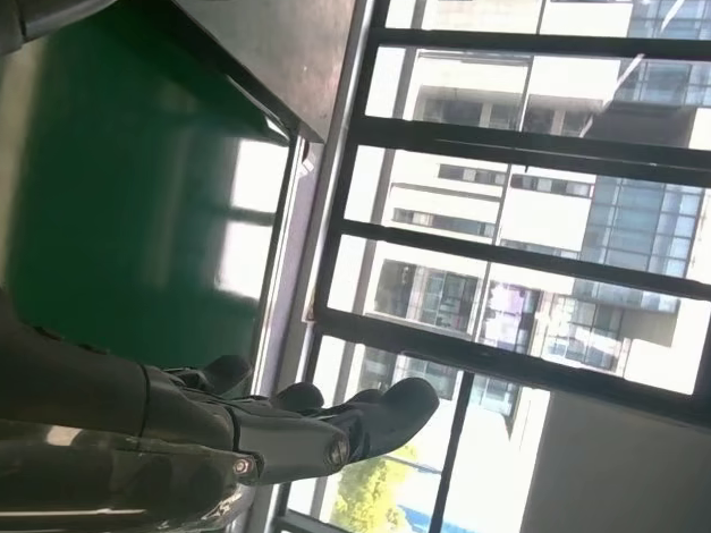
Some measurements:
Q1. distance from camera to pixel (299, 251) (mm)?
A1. 2139 mm.

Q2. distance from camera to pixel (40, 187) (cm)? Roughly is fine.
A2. 38 cm.

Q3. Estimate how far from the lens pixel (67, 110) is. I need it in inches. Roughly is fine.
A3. 15 in.

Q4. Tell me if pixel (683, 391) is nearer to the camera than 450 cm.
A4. Yep.

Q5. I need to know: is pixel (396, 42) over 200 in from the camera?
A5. Nope.

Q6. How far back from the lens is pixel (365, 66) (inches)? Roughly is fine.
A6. 98 in.

